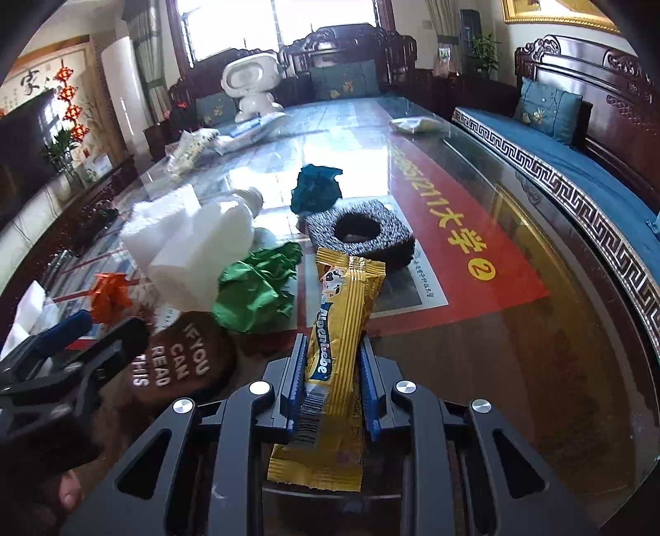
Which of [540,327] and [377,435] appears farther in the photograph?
[540,327]

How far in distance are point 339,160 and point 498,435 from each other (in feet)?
1.270

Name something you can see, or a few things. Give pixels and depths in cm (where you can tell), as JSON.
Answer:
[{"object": "yellow snack wrapper", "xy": [342, 330], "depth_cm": 10.5}, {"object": "glass table", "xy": [516, 309]}, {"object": "small packet", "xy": [417, 124], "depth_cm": 43.1}]

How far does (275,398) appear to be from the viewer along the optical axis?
7.6cm

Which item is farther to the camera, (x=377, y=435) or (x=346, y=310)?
(x=346, y=310)

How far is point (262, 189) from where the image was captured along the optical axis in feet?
1.063

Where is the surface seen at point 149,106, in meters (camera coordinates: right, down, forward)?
(-1.747, -1.659, 1.566)

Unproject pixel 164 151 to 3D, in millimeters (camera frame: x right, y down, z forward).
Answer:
(-1304, -993, 1520)

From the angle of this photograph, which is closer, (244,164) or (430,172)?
(430,172)

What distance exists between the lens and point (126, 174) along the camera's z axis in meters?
1.382

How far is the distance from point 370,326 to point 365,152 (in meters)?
0.323

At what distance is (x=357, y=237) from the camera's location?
0.201 m

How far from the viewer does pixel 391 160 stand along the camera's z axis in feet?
1.126

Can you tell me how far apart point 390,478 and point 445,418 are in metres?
0.063

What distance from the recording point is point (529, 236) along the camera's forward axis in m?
0.194

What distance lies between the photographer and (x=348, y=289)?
0.383ft

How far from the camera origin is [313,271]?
0.199 meters

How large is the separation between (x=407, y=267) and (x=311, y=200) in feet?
0.380
